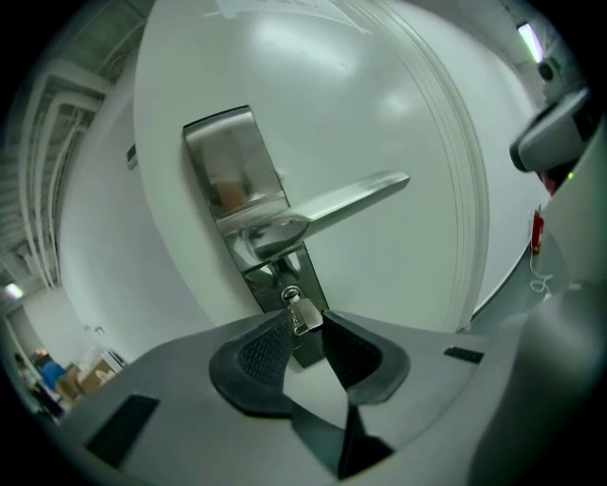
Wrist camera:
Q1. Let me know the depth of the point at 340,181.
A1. Estimated at 15.5cm.

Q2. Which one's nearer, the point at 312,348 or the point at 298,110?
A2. The point at 298,110 is closer to the camera.

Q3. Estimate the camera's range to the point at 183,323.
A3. About 11.7cm.

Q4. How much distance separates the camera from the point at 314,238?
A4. 15.4cm, roughly.

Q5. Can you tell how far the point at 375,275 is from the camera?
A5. 19.3cm.

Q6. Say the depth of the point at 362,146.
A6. Roughly 15.9cm.

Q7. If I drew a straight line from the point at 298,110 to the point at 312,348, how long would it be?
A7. Estimated: 29.2cm.

